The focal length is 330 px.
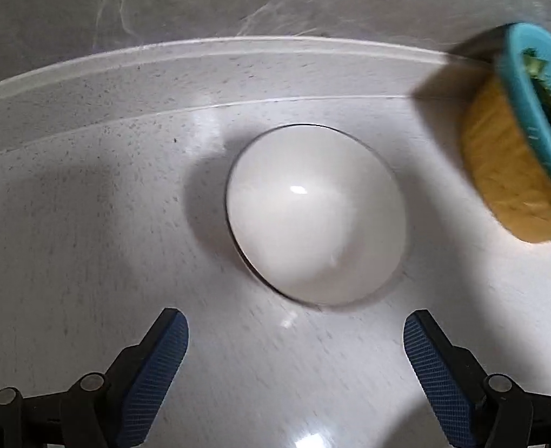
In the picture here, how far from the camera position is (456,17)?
28.8 cm

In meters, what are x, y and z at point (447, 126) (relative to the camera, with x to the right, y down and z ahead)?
(0.232, -0.135, 0.399)

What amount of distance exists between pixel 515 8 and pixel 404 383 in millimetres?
459

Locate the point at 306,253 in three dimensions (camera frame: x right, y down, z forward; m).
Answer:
(0.021, 0.021, 0.232)

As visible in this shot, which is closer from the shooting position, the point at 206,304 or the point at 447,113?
the point at 206,304

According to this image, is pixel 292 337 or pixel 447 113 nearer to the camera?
pixel 292 337

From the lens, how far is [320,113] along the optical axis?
342mm

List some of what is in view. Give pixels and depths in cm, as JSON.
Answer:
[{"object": "lone bowl", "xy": [316, 215], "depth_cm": 23.9}]

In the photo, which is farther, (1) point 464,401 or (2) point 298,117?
(2) point 298,117

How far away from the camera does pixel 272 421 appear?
22.4cm

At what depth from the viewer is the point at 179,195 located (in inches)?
10.67

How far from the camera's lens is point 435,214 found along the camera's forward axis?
1.105 feet

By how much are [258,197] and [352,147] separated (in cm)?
9.0

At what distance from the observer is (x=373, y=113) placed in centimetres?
36.5

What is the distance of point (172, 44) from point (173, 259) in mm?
177

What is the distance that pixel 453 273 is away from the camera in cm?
31.7

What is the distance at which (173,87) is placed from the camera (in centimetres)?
27.1

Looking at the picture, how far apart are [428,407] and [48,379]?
0.329 meters
